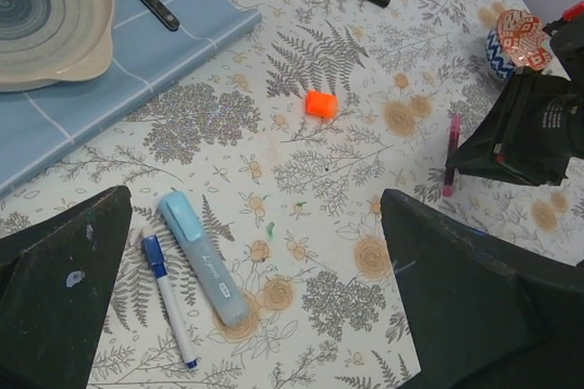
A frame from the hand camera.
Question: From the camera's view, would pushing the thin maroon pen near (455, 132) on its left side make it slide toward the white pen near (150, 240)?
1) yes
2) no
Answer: 2) no

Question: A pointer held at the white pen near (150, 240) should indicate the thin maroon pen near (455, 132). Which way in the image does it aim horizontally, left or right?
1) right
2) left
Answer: 1) right

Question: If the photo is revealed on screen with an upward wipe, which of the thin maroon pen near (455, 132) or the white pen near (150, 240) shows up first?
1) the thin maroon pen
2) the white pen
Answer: 2) the white pen

